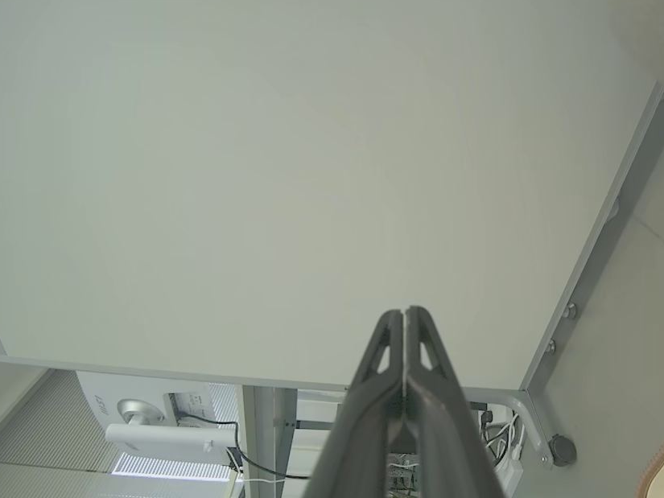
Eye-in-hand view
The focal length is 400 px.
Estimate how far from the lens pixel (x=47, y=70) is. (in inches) Seen from the camera, pixel (x=47, y=70) lies at a depth of 25.8 in.
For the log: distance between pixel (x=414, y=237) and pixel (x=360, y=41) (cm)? The 3D distance between pixel (x=414, y=237) and pixel (x=360, y=41) comes to 32.9 cm.
